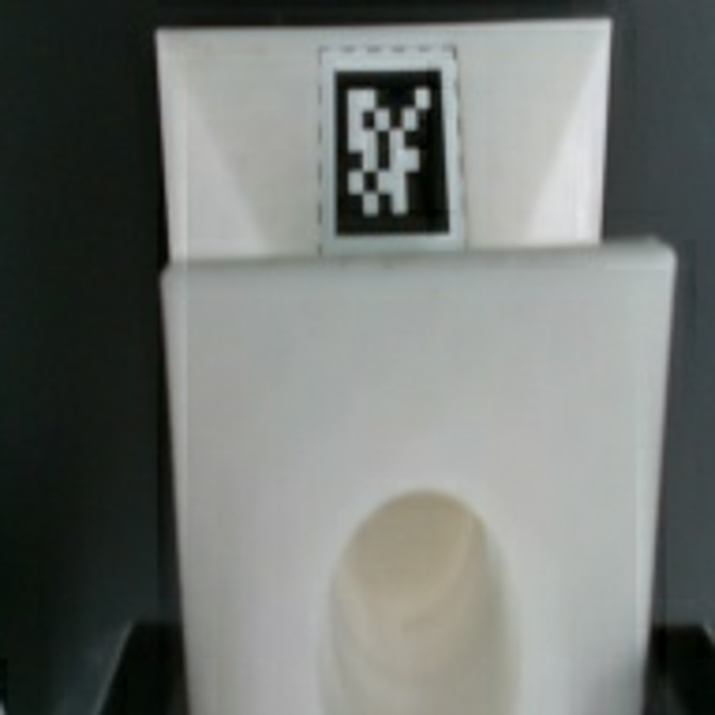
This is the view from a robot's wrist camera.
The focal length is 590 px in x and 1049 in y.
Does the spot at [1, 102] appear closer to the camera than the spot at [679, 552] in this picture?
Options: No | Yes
Yes

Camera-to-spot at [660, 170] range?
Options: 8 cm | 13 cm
13 cm

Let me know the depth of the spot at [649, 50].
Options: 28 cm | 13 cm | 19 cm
13 cm

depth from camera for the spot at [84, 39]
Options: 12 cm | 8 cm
12 cm

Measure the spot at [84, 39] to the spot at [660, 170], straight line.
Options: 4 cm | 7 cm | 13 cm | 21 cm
13 cm

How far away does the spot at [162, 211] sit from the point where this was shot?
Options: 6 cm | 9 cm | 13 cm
13 cm

